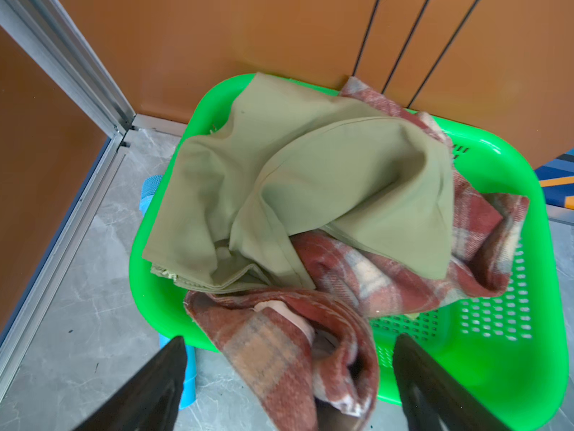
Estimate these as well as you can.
What margin of depth does the surface at (30, 46) have over the surface at (315, 104)?
Looks like 6 centimeters.

What margin of depth does the surface at (472, 271) have over the surface at (156, 272)?
Looks like 7 centimeters.

What margin of depth does the surface at (128, 329) have over the olive-green skirt at (310, 179)?
Looks like 7 centimeters.

Range to the surface at (560, 67)?
I'd estimate 21 centimeters.

I need the actual distance from the surface at (156, 272) to the olive-green skirt at (310, 179), not the on-screen one.
Close to 15 centimeters.

Let me know the depth of the surface at (289, 272).
Looks like 21 centimeters.

